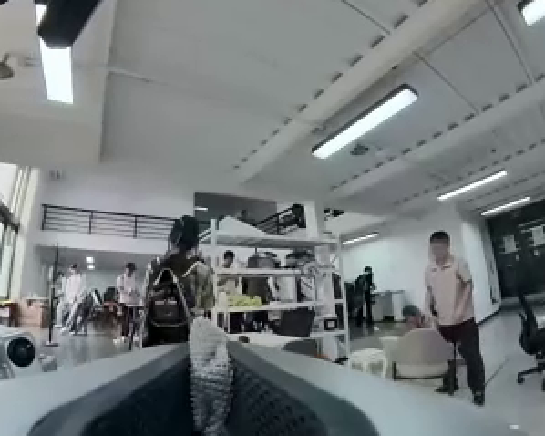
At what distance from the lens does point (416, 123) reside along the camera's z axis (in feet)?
10.70

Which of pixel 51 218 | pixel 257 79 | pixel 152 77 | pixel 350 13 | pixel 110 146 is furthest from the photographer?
pixel 51 218

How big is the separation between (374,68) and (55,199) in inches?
224.14

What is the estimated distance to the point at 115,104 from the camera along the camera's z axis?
230.8 centimetres

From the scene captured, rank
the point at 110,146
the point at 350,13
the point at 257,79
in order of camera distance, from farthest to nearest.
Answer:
1. the point at 110,146
2. the point at 257,79
3. the point at 350,13

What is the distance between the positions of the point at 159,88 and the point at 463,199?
545.6cm

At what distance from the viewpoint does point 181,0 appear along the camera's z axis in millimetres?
1461

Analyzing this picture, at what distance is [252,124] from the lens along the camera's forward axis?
118.12 inches

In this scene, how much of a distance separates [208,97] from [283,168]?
1.90 metres

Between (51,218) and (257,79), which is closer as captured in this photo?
(257,79)

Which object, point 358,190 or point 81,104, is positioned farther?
point 358,190

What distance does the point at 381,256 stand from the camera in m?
5.30

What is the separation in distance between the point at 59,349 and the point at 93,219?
2.51m

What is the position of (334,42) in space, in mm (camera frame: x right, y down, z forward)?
(543, -1382, 2009)

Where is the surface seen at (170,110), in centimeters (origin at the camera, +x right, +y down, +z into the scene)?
(-100.9, -110.7, 254.6)

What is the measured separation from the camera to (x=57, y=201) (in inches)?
172.87

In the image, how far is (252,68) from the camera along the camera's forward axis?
2189 mm

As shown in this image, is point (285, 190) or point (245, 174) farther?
point (285, 190)

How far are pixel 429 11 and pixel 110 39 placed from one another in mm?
2233

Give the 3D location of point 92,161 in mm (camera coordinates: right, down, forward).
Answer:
(-2167, -695, 2832)

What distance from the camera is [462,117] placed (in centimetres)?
316.3

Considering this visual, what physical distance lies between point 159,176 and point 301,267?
2320 mm

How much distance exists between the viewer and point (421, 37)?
1.76m
